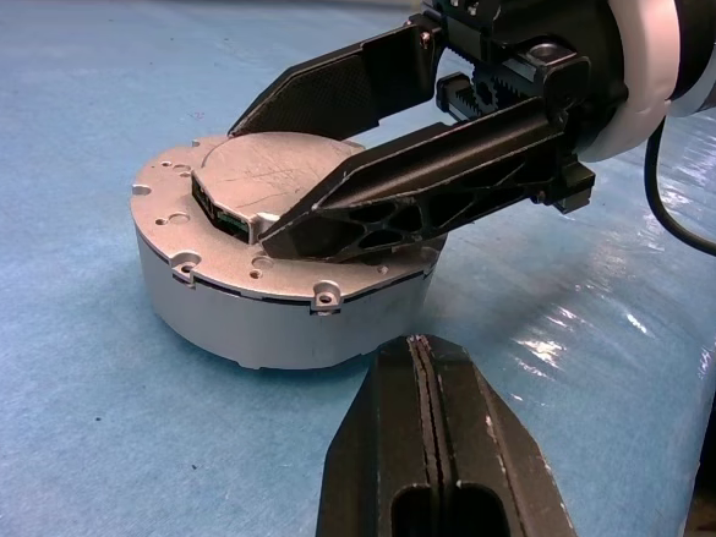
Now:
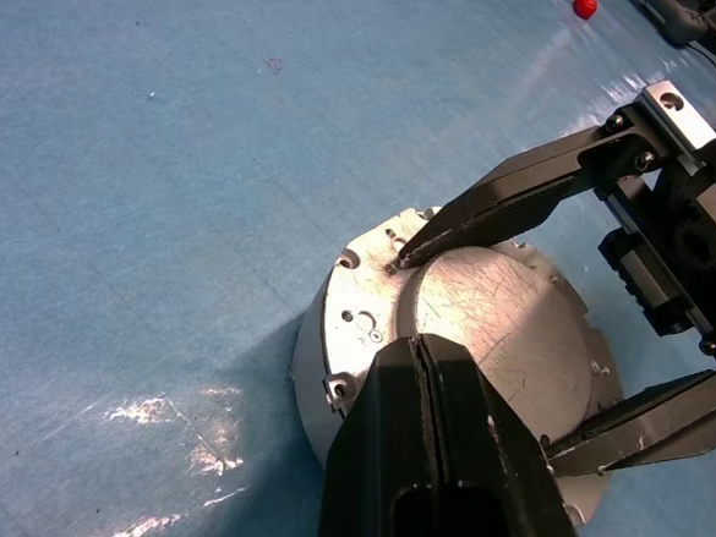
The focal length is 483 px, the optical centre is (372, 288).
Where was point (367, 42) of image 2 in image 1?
hidden
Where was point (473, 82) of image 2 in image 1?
hidden
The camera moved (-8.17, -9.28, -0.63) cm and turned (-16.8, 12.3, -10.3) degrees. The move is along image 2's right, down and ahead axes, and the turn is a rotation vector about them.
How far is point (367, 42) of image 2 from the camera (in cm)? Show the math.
Match in image 1: hidden, so can't triangulate
Depth ≈ 25.2 cm
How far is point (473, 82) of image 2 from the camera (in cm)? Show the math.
Match in image 1: hidden, so can't triangulate
Depth ≈ 29.0 cm
